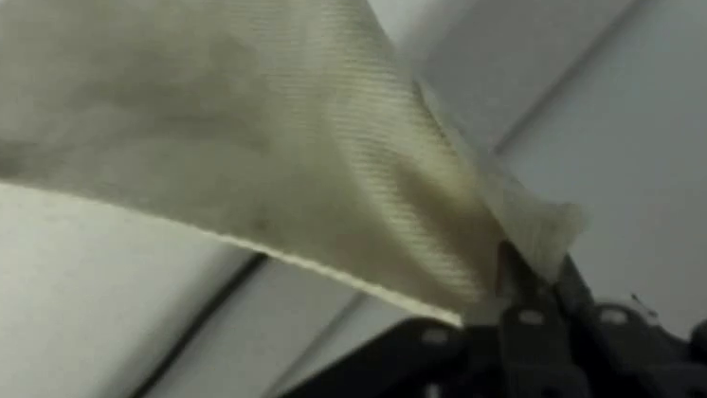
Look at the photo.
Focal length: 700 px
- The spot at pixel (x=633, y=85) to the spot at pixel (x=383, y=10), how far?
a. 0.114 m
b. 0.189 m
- b
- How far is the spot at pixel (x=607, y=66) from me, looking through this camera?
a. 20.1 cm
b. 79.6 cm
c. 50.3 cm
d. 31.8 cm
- c
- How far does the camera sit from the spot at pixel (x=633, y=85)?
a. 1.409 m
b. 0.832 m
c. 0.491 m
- c
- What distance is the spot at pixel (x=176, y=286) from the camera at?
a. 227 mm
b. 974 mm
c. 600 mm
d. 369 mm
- c
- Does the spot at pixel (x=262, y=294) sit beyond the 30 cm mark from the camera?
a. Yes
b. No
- a
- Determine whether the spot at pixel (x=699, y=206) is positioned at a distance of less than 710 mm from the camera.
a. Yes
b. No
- a
